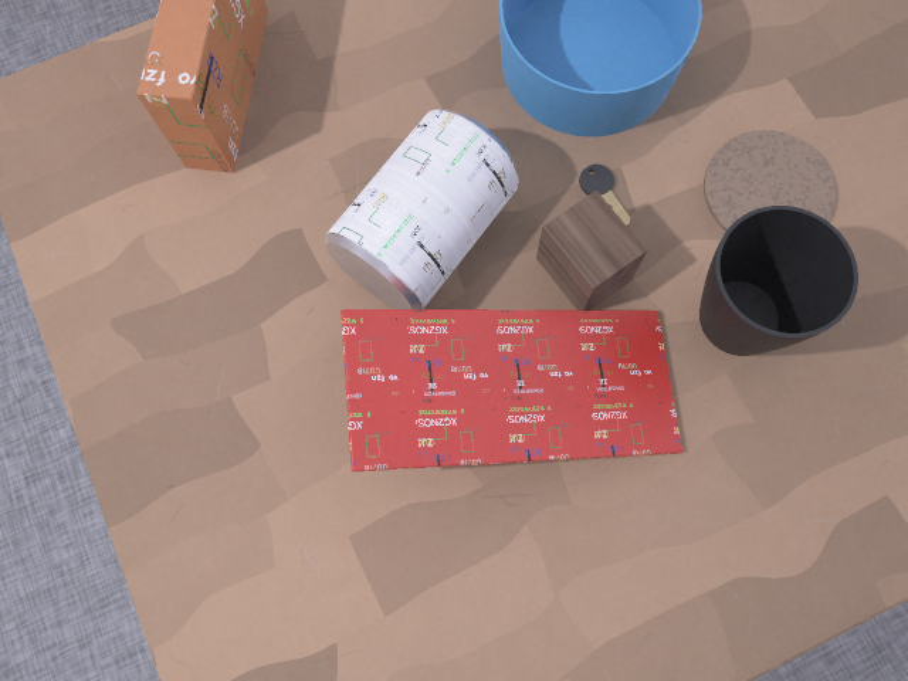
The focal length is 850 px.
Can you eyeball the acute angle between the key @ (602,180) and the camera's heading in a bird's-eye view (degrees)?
About 26°
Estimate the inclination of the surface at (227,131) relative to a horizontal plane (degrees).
About 90°
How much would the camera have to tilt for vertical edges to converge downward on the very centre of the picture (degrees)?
About 16°
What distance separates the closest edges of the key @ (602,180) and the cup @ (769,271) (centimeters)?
About 6.6 centimeters
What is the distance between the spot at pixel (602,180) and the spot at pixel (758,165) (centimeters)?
About 10.5 centimeters
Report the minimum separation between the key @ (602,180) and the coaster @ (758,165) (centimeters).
About 5.3 centimeters
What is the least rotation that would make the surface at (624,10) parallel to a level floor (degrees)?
About 0°
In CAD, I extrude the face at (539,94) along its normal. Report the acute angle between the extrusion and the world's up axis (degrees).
About 87°
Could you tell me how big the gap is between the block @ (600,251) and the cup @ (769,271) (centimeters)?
About 3.7 centimeters
